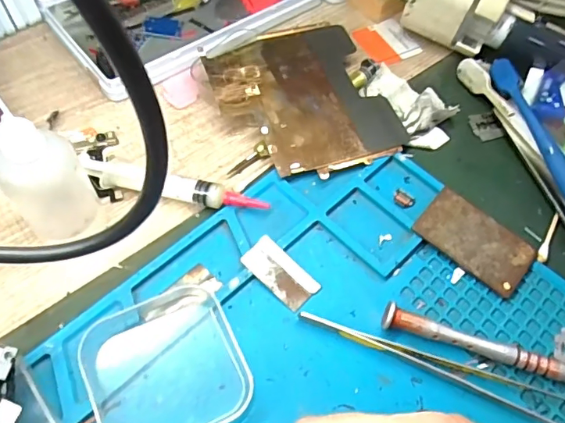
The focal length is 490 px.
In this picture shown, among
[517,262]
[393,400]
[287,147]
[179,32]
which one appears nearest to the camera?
[393,400]

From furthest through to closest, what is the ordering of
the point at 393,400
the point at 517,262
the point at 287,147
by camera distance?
1. the point at 287,147
2. the point at 517,262
3. the point at 393,400

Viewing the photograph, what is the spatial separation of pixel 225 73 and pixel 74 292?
0.155 m

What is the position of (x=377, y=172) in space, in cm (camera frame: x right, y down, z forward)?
(5.5, -2.3, 28.8)

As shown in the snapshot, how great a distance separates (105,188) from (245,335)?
0.371 feet

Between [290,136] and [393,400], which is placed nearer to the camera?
[393,400]

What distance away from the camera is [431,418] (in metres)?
0.161

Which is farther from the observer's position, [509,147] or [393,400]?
[509,147]

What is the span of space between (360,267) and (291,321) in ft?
0.153

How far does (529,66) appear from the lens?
1.077ft

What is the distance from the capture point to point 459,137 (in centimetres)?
30.9

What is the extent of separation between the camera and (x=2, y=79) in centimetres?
32.8

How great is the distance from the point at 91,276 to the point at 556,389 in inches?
9.22

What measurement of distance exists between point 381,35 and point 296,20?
0.211 ft

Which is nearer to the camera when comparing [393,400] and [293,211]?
[393,400]

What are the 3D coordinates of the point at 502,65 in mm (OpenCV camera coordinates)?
(141, -94, 311)

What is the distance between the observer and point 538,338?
0.240 m

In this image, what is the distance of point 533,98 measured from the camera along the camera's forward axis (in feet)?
1.009

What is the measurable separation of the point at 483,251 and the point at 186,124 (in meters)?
0.193

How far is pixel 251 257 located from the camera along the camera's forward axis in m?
0.254

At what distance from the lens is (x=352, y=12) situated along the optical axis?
1.231 feet

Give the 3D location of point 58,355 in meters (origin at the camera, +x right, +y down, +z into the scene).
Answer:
(-0.101, 0.065, 0.229)

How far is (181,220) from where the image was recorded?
0.277 meters
